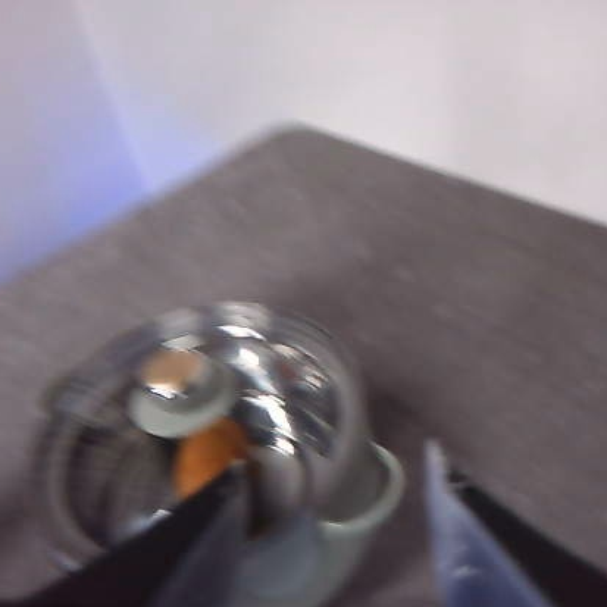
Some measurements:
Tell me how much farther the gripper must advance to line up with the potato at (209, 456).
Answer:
approximately 12.3 inches
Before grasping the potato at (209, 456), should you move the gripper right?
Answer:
no
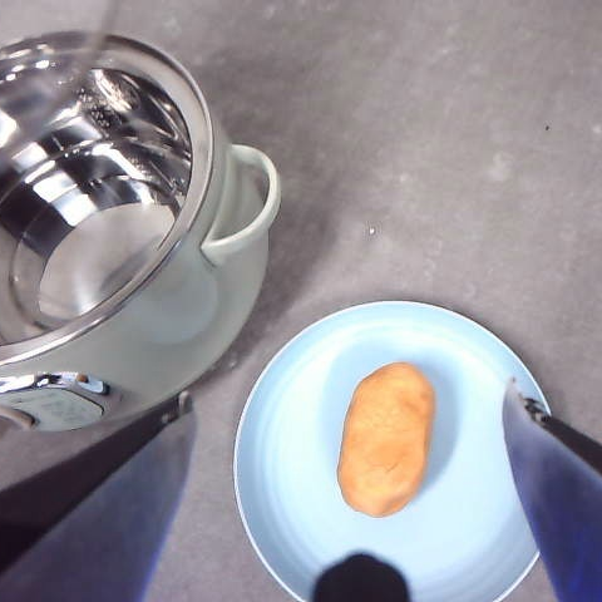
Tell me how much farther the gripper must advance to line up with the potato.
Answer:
approximately 6.1 inches
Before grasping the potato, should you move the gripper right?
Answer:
yes
